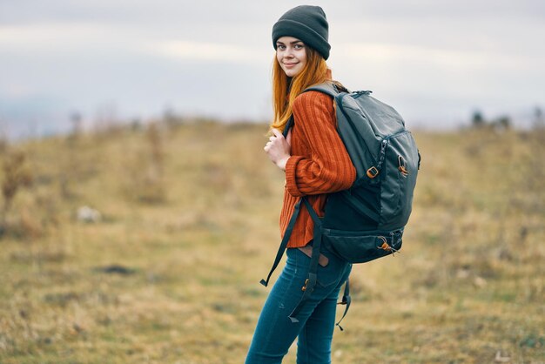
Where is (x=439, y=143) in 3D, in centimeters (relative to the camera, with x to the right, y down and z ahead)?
(482, -112, 1622)

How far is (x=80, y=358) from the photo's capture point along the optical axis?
14.1 feet

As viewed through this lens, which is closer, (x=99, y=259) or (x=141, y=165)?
(x=99, y=259)

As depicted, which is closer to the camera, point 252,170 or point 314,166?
point 314,166

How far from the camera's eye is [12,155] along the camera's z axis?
913cm

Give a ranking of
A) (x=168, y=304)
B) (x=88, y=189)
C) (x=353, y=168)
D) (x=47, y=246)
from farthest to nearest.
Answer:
1. (x=88, y=189)
2. (x=47, y=246)
3. (x=168, y=304)
4. (x=353, y=168)

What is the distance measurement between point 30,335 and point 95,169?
8.25 meters

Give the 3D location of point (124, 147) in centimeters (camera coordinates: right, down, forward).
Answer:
(-377, -88, 1434)

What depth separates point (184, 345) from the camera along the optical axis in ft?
15.7

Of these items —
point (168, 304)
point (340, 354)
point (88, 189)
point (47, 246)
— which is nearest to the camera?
point (340, 354)

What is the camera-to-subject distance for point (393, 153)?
2.30 meters

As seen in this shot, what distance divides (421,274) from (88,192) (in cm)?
697

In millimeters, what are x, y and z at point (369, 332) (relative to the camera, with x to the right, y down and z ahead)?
(865, 1339, 5004)

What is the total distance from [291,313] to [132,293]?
3860mm

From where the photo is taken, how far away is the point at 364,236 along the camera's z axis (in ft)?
7.72

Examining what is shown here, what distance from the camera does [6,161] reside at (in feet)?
28.8

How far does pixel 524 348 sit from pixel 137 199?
7.80 m

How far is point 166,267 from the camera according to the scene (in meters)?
6.95

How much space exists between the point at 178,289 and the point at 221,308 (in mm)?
716

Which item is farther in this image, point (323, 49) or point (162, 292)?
point (162, 292)

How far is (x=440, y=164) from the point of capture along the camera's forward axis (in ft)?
40.9

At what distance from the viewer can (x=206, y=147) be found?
1585 cm

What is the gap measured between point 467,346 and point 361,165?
105 inches
